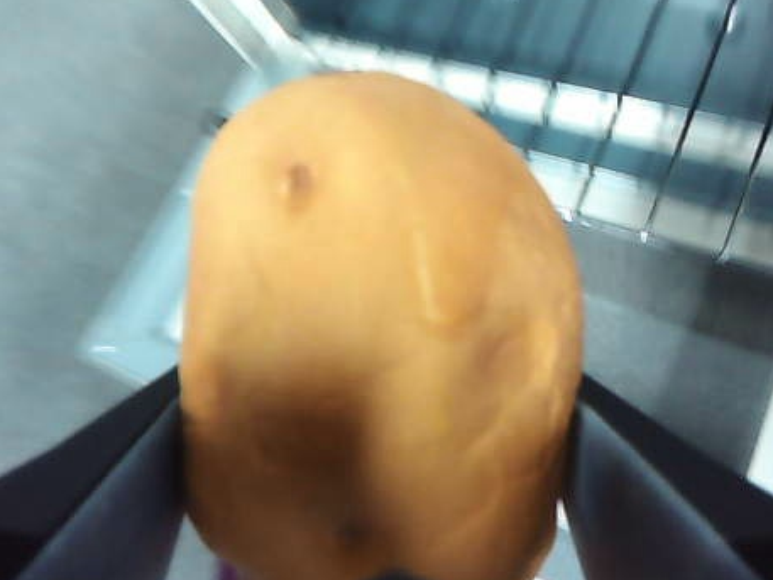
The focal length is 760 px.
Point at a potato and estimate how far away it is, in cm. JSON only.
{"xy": [381, 352], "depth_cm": 8.8}
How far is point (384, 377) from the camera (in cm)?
8.8
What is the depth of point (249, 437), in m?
0.093
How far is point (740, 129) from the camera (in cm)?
26.8
